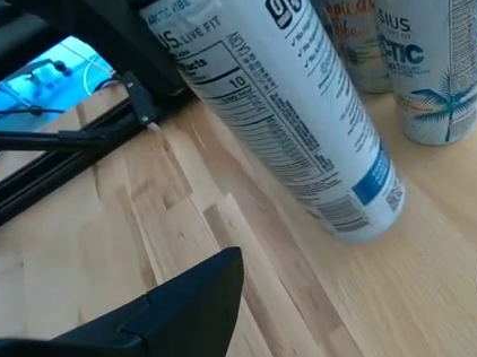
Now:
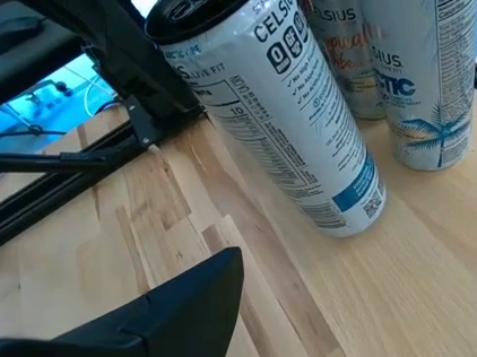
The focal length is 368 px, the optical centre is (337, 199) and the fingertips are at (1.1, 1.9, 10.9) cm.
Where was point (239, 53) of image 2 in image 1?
[234, 2]
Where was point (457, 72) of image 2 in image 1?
[468, 38]
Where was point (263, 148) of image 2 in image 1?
[271, 131]
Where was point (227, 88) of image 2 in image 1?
[225, 52]
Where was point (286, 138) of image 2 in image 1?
[296, 113]
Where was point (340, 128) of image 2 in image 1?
[351, 102]
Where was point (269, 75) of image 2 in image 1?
[271, 30]
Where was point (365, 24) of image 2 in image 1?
out of view
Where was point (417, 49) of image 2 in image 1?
[427, 11]
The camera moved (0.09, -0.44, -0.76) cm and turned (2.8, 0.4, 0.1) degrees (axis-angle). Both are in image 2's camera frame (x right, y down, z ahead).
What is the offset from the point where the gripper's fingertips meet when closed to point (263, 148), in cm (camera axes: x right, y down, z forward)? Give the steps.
Match in image 1: (271, 131)
Lens distortion: small
With the camera's turn undone = (271, 131) rotated by (-2.8, -0.4, -0.1) degrees = (269, 149)
Shift in x = 269 - 263 = 6 px, too small to triangulate
Depth by eye ≈ 16.3 cm
Right of the camera = (x - centre x) * depth / focal length = (263 - 337) * 16.3 / 368 = -3.3 cm
Down from the camera = (y - centre y) * depth / focal length = (148 - 199) * 16.3 / 368 = -2.3 cm
From the fingertips = (right, down, depth) - fingertips = (-3.3, -2.3, 16.3) - (1.1, 1.9, 10.9) = (-4.4, -4.2, 5.4) cm
Between the fingers? no
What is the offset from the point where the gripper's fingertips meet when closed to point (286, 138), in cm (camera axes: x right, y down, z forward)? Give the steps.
Match in image 1: (296, 113)
Lens distortion: small
With the camera's turn undone = (296, 113) rotated by (-2.8, -0.4, -0.1) degrees = (294, 132)
Shift in x = 294 - 286 = 8 px, too small to triangulate
Depth by eye ≈ 16.0 cm
Right of the camera = (x - centre x) * depth / focal length = (286 - 337) * 16.0 / 368 = -2.2 cm
Down from the camera = (y - centre y) * depth / focal length = (138 - 199) * 16.0 / 368 = -2.7 cm
From the fingertips = (right, down, depth) - fingertips = (-2.2, -2.7, 16.0) - (1.1, 1.9, 10.9) = (-3.3, -4.6, 5.1) cm
Between the fingers? no
